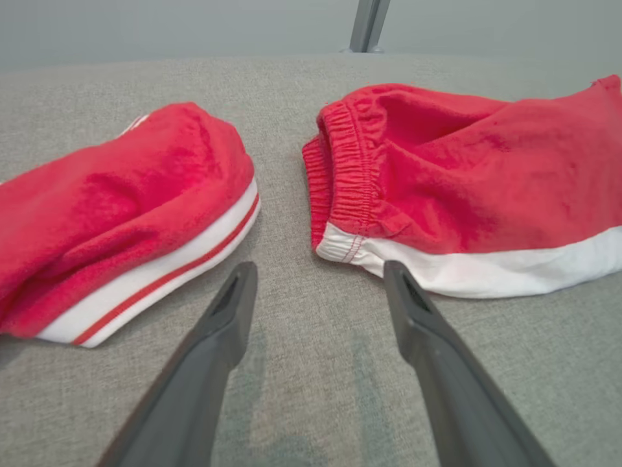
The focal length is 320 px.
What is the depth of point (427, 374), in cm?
7.1
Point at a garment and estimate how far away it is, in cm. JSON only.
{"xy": [522, 195], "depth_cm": 17.2}
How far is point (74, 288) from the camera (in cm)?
11.3
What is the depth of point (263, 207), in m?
0.18
